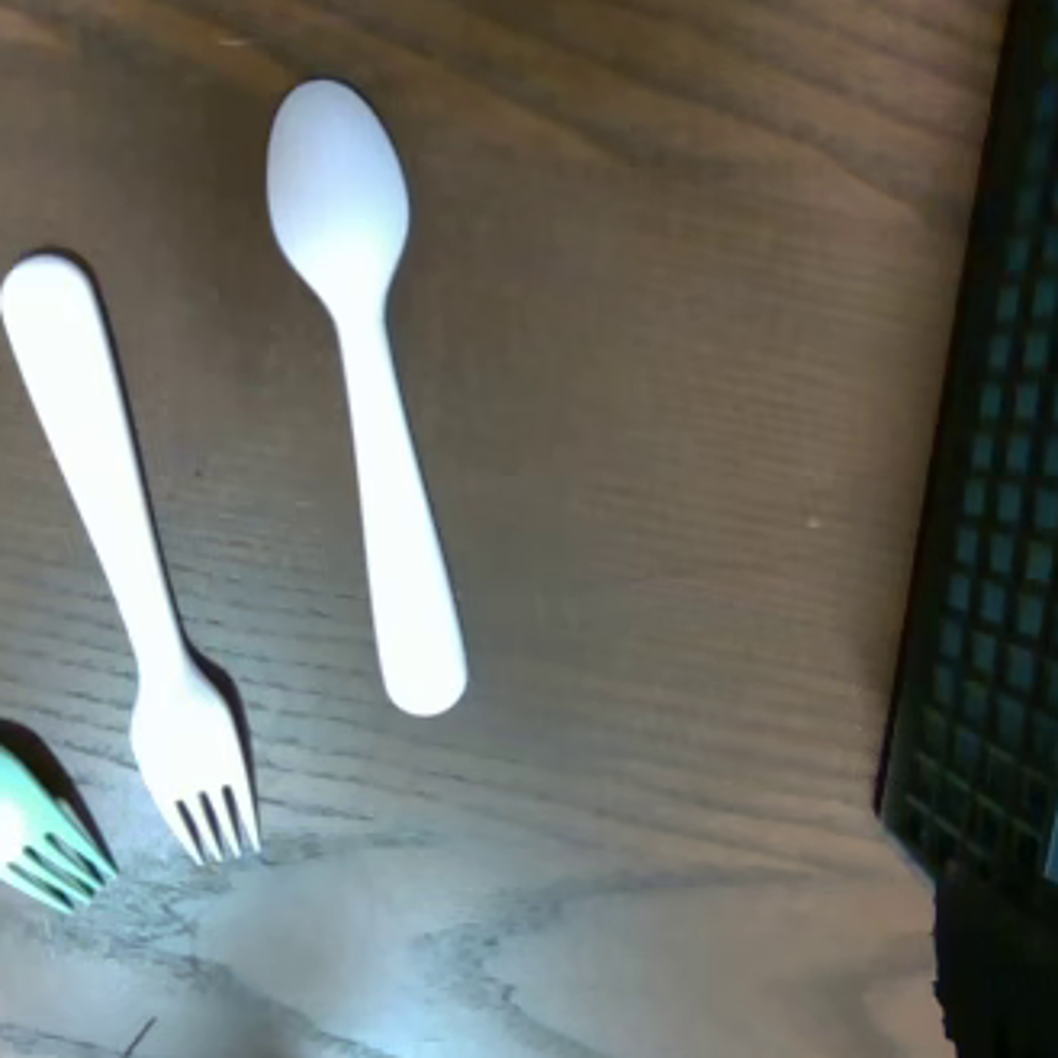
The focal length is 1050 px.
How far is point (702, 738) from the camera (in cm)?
29.1
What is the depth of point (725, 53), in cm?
26.5
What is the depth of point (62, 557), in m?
0.264
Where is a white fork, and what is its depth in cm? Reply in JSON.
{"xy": [184, 728], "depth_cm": 27.0}
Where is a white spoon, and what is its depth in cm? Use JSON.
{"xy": [336, 172], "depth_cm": 25.4}
